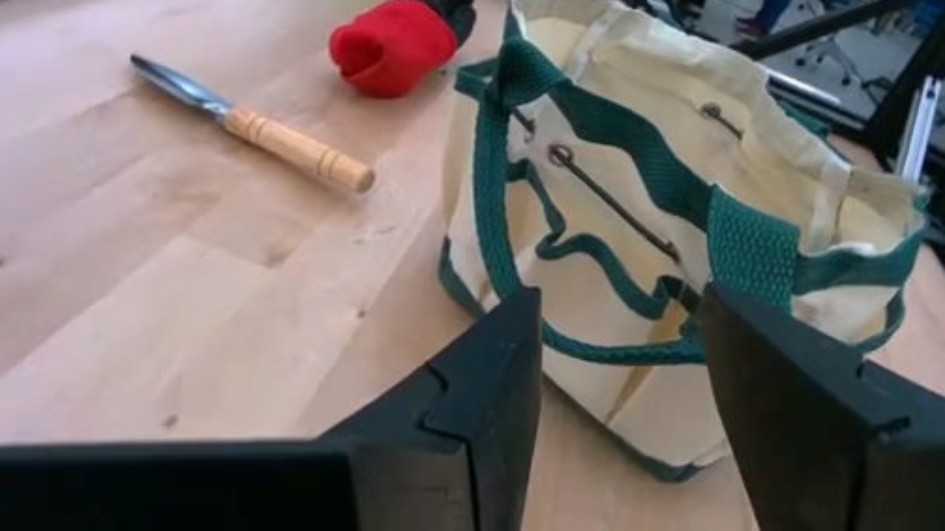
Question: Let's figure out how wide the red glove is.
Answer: About 5.8 cm.

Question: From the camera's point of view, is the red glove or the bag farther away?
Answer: The red glove.

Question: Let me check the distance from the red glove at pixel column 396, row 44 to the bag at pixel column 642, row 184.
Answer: About 30.1 cm.

